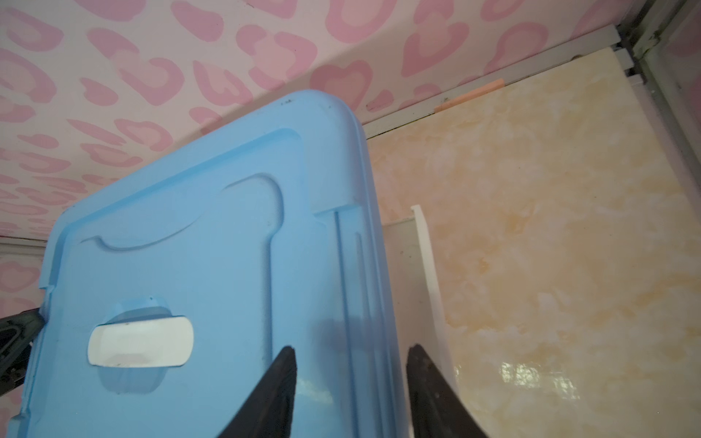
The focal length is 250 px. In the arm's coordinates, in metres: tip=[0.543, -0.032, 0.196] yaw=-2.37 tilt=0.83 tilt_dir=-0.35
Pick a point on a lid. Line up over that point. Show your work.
Lid: at (234, 238)
Where the gripper would land: (345, 359)
Gap right in the image ≈ -0.069 m
Gap up in the image ≈ 0.050 m
Image right, in the arm's axes = (cos(yaw), sin(yaw)) = (cos(-2.37), sin(-2.37)) = (-0.717, -0.697)
Image up, in the arm's axes = (-sin(yaw), cos(yaw)) = (0.697, -0.717)
Move = gap right * image right + gap up * image up = -0.069 * (-0.717, -0.697) + 0.050 * (0.697, -0.717) = (0.084, 0.012) m
Target = tip + move = (0.543, -0.032) + (0.084, 0.012) = (0.627, -0.020) m
Distance to move = sqrt(0.084^2 + 0.012^2) = 0.085 m
Lined up already (within 0.02 m)? 0.085 >= 0.02, so no
